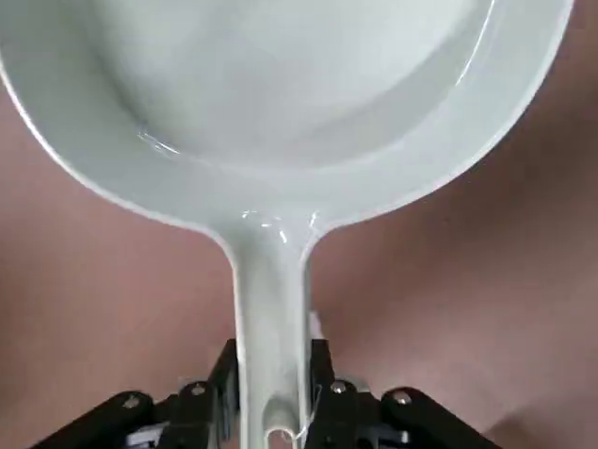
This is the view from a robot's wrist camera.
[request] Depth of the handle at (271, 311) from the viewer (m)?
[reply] 0.136 metres
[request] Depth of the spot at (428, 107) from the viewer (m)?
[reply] 0.165 metres
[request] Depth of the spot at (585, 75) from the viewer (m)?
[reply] 0.387 metres
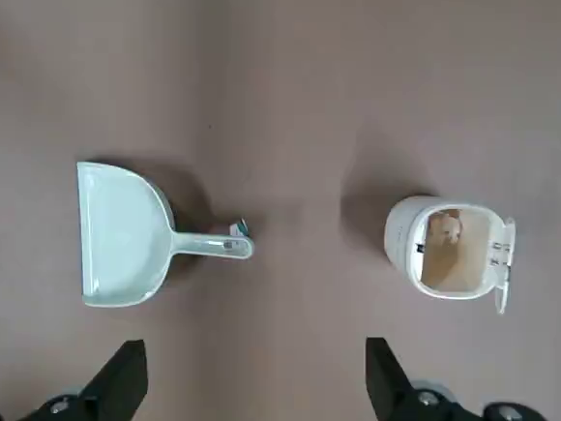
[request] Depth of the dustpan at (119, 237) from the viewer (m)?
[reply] 0.612 metres
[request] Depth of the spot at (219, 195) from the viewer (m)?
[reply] 0.610 metres
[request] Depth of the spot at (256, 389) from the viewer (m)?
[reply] 0.655 metres
